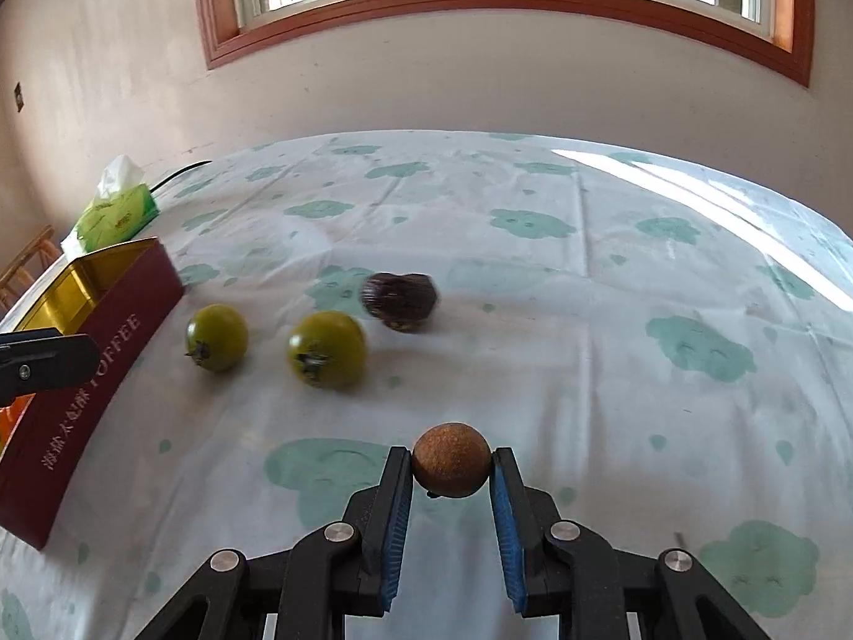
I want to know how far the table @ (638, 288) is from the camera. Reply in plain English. The depth of the table is 213 mm.
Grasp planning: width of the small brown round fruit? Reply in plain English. To fit around the small brown round fruit, the fingers should spread 23 mm.
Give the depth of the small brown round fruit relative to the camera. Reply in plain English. The camera's distance to the small brown round fruit comes out to 102 mm.
